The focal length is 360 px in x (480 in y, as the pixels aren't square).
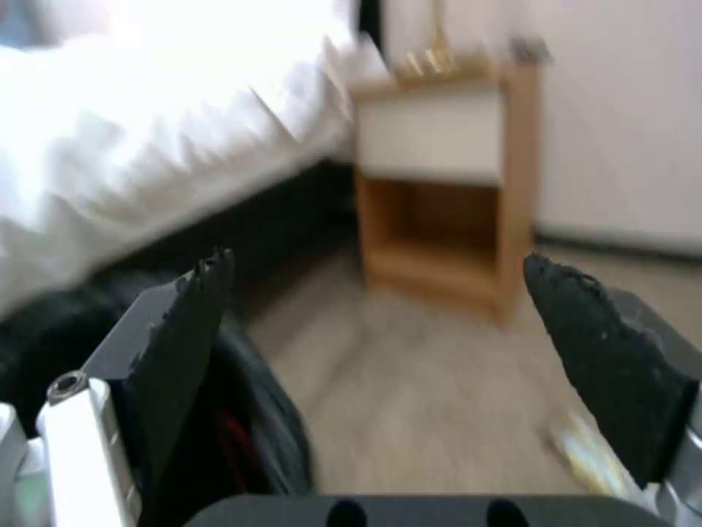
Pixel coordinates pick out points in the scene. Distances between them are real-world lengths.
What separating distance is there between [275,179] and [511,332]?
61.2 centimetres

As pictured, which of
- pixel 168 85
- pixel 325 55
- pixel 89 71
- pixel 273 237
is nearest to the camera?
pixel 89 71

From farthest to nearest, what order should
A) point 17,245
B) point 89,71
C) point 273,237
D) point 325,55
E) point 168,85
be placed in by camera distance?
point 273,237, point 325,55, point 168,85, point 89,71, point 17,245

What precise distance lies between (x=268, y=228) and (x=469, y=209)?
0.610m

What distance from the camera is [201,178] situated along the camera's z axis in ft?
2.130

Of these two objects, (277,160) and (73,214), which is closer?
(73,214)

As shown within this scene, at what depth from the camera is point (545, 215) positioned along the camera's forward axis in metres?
1.088

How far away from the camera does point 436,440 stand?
63.7 cm

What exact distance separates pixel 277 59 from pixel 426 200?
2.053ft

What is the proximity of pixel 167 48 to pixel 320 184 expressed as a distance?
0.448 meters

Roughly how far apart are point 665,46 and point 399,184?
0.683 m

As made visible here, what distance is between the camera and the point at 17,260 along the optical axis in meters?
0.442

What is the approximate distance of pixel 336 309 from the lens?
1004 millimetres

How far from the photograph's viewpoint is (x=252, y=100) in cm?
71.8

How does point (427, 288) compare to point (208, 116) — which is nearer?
point (208, 116)

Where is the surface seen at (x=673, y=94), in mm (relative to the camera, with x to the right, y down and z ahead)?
(770, -306, 848)

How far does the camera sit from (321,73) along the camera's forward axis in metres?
0.750

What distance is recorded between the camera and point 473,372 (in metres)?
0.743

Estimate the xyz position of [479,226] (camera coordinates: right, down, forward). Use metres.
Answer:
(0.389, -0.088, 1.087)

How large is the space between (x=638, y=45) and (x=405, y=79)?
0.586 meters

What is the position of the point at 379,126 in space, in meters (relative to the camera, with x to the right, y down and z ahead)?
(0.069, -0.256, 0.875)

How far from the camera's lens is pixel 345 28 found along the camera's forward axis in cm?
104.3

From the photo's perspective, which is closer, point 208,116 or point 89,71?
point 89,71
